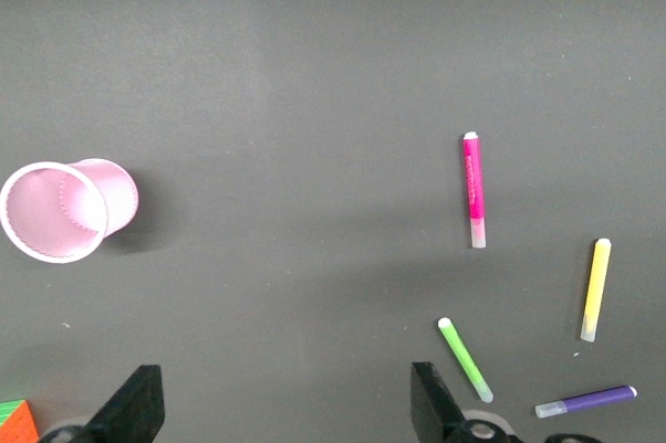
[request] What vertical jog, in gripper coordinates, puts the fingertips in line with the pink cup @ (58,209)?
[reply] For the arm to point straight at the pink cup @ (58,209), its up/down shift in the gripper frame is 2.3 inches up.
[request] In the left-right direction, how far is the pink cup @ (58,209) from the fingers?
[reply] 10.1 inches left, roughly.
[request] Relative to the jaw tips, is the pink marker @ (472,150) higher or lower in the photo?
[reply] The pink marker @ (472,150) is higher in the photo.
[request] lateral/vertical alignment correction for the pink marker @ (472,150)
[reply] 7.3 inches right and 4.8 inches up in the gripper's frame.
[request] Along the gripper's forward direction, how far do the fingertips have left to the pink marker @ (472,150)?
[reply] It's 12.7 inches.
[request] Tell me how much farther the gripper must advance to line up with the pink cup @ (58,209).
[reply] About 11.2 inches along the axis.
